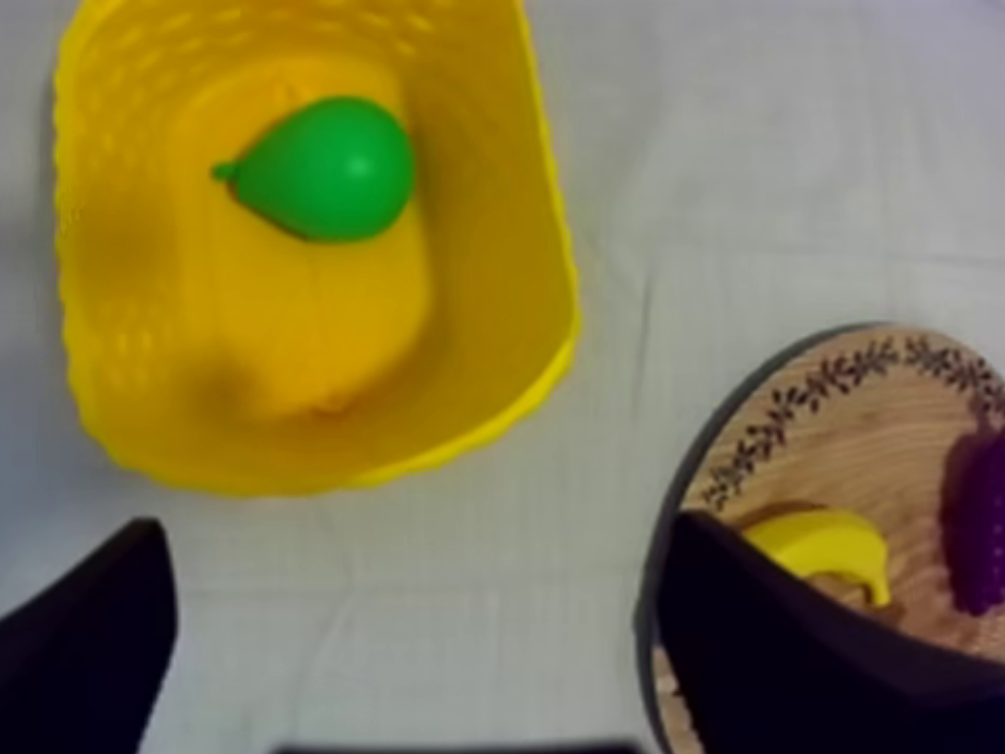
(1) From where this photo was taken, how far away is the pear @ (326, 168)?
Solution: 33.8 cm
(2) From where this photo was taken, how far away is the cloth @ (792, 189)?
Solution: 43.5 cm
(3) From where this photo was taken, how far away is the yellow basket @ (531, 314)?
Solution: 31.9 cm
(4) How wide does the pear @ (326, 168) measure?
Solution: 7.4 cm
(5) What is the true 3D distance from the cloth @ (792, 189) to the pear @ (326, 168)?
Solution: 28.5 cm
